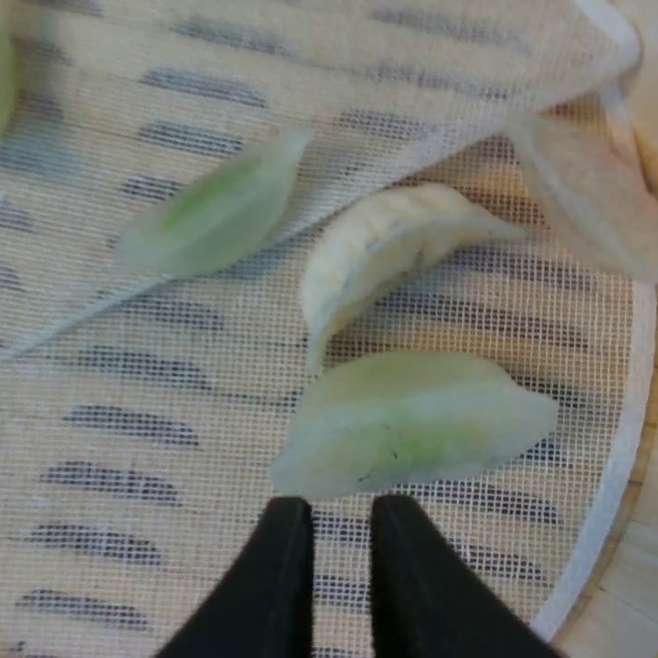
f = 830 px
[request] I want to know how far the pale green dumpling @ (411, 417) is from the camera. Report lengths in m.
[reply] 0.182 m
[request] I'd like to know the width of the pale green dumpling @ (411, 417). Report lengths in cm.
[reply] 3.0 cm
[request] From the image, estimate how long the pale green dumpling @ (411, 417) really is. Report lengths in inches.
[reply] 2.4 in
